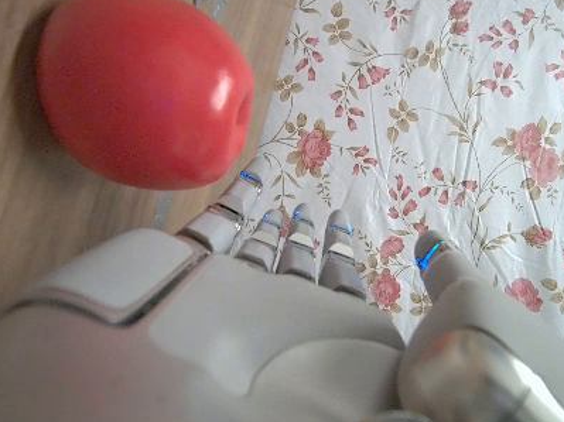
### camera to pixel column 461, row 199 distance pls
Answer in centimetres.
47.9

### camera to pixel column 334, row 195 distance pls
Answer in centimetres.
48.5

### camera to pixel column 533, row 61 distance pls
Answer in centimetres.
48.3

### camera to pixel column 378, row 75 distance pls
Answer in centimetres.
49.6

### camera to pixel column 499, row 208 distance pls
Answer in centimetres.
47.8

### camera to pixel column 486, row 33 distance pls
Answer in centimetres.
48.8

